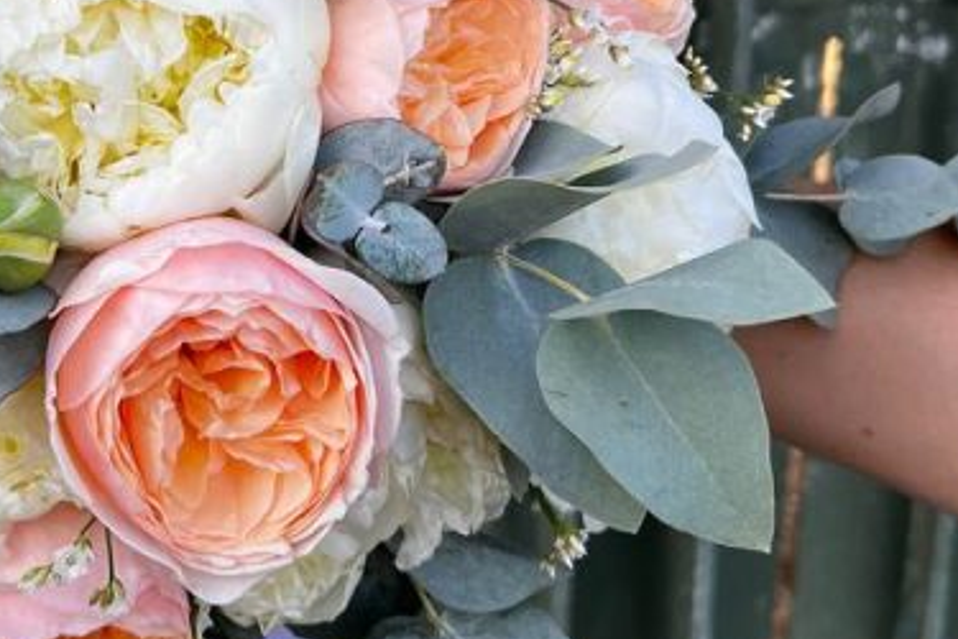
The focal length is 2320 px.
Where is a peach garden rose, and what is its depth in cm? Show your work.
Position in the image: (220, 397)
Edges: (180, 221), (261, 576)
Size in pixels = √((261 - 180)² + (576 - 221)²) = 364 px
Physical size ≈ 8.1 cm
Depth = focal length · physical size / size in pixels = 2320 · 8.1 / 364 = 51.6 cm
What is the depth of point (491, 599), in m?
0.61
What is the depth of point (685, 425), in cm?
52.0
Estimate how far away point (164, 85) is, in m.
0.52
